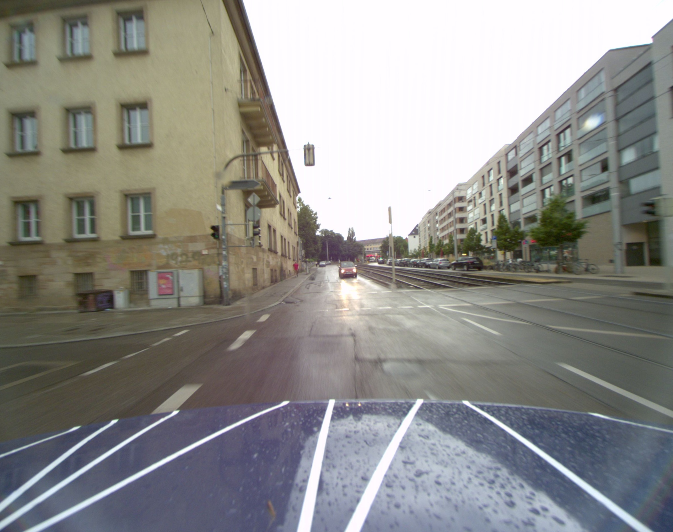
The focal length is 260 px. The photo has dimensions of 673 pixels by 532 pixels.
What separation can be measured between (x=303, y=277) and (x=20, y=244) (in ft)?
63.8

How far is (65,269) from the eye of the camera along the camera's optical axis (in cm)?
1059

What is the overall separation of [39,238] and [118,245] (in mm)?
4380

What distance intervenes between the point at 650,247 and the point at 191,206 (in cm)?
3720

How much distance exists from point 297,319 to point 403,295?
6702mm

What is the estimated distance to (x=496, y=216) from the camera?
162ft

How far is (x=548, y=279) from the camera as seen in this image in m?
19.8

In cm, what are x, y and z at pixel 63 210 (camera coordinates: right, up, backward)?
(-1141, 229, -1067)

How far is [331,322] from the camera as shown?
788 centimetres

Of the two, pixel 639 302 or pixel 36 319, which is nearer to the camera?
pixel 639 302

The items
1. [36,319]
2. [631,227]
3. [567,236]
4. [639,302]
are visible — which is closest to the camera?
[639,302]

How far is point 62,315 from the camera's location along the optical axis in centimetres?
1007

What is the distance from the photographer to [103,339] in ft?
19.8

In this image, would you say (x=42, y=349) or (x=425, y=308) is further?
(x=425, y=308)

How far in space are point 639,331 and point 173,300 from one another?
1369 centimetres

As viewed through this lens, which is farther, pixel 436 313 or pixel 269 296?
pixel 269 296

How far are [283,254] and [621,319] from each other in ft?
69.7

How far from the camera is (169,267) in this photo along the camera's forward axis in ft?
34.0

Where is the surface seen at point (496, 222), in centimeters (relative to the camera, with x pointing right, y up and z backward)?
(3033, 833, -5030)

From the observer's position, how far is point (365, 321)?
7.77m

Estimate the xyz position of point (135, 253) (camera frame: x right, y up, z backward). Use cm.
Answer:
(-820, 51, -1048)

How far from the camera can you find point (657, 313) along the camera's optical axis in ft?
24.2

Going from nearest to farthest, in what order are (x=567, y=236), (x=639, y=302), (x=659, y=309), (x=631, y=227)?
(x=659, y=309), (x=639, y=302), (x=567, y=236), (x=631, y=227)
